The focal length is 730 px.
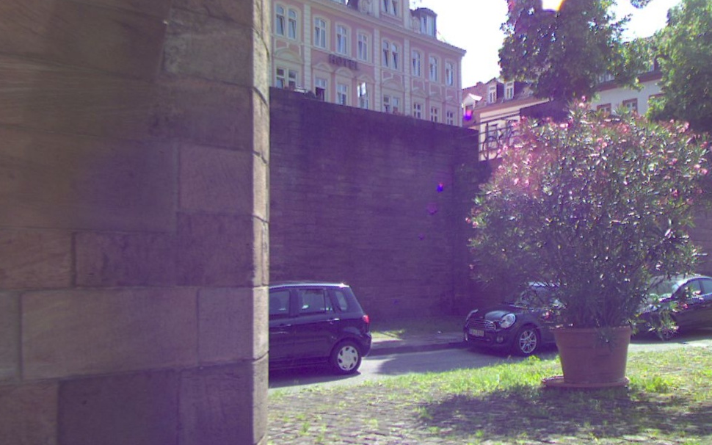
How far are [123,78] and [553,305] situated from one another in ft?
16.9

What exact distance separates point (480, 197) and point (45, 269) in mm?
4914

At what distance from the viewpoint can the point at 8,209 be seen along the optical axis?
3.12 meters

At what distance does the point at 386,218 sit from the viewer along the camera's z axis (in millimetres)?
19852

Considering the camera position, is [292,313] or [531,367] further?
[292,313]

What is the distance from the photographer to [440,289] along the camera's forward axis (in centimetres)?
2083

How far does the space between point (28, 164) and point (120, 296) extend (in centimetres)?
66

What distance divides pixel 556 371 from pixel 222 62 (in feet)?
18.8

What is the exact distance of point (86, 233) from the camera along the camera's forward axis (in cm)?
330

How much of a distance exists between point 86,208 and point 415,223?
685 inches

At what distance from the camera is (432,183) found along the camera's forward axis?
20.9 metres

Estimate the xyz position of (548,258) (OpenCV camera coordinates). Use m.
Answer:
(1.72, 0.31, 6.38)

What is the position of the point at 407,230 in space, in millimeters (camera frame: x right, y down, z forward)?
(1465, 219, 20277)

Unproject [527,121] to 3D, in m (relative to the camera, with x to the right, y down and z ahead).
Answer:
(1.65, -0.92, 6.91)

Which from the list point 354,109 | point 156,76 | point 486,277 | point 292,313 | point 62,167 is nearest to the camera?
point 62,167

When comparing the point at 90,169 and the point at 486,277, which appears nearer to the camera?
the point at 90,169

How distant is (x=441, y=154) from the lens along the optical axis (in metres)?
21.2

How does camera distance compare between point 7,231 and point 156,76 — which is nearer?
point 7,231

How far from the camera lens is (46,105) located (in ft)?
10.1

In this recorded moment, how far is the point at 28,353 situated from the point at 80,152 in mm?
843

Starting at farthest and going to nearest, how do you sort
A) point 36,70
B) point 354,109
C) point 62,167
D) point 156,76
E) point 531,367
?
point 354,109 → point 531,367 → point 156,76 → point 62,167 → point 36,70

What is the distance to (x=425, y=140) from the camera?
820 inches

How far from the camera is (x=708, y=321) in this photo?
17.3 m
